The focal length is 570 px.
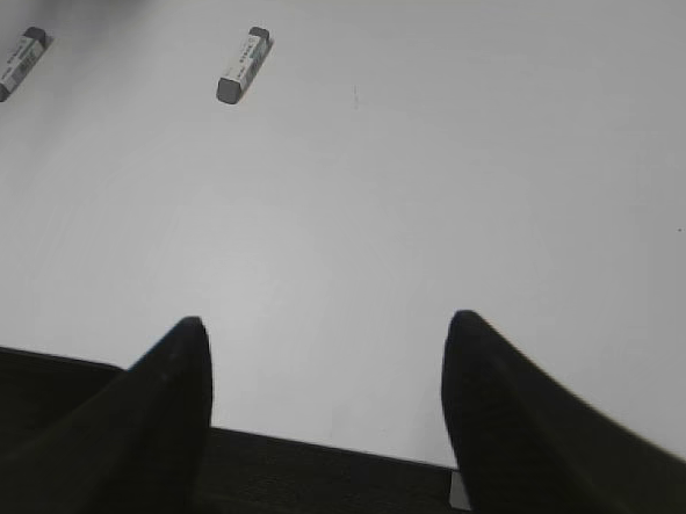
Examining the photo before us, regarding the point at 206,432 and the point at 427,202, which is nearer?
the point at 206,432

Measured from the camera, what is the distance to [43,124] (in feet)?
1.311

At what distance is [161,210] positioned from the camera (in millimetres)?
368

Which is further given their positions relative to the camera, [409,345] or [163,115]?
[163,115]

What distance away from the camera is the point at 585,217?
0.356 m

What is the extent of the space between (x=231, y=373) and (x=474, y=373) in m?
0.242

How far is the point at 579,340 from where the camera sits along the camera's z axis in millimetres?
324

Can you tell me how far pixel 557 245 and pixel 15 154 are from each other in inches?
14.28

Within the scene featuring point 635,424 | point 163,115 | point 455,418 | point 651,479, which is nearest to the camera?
point 651,479

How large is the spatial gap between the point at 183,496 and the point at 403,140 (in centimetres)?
31.4

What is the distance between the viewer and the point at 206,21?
43.5 centimetres

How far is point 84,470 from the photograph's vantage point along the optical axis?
0.069 m

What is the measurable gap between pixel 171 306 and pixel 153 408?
0.866 feet

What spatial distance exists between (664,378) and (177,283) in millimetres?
280

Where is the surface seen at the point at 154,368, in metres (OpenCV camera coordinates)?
(-0.031, 0.018, 0.095)

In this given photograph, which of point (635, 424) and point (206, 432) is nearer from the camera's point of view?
point (206, 432)

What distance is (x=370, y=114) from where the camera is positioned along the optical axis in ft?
1.294

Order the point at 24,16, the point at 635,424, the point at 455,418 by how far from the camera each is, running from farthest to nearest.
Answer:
the point at 24,16 > the point at 635,424 > the point at 455,418

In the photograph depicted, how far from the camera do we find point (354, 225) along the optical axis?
14.11 inches

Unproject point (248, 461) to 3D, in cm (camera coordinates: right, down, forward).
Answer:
(-15.2, 32.9, 93.2)

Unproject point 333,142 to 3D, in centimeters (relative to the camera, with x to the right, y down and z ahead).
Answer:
(-0.6, -7.8, 38.6)

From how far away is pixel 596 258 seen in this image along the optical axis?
0.345m

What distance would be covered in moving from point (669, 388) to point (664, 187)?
127 mm
